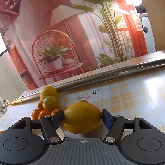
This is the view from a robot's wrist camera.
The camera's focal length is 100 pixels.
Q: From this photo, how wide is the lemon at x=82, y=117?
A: Looks like 5.0 centimeters.
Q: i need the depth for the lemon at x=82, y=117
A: Roughly 11.5 centimeters from the viewpoint.
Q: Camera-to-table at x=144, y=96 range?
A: I'd say 16.7 centimeters.
